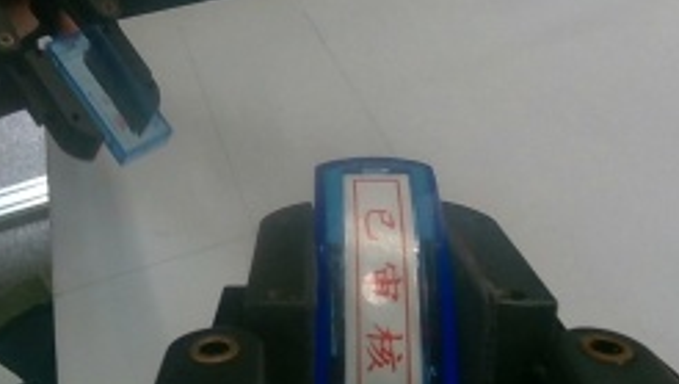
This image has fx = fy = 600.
1. Give the depth of the blue rectangular stamp at (385, 305) relative to the camera.
About 8.7 centimetres.
2. When you look at this photo, can you tell me which of the two, the spot at (650, 335) or the spot at (401, 371), is positioned farther away from the camera that took it?
The spot at (650, 335).
3. Let me know how far beyond the spot at (627, 205) the spot at (597, 42) sits along the viewing direction.
About 9.9 centimetres.
4. How far would I have to move to get from the spot at (470, 186) to the blue rectangular stamp at (385, 305) in a straight line?
About 25.6 centimetres.
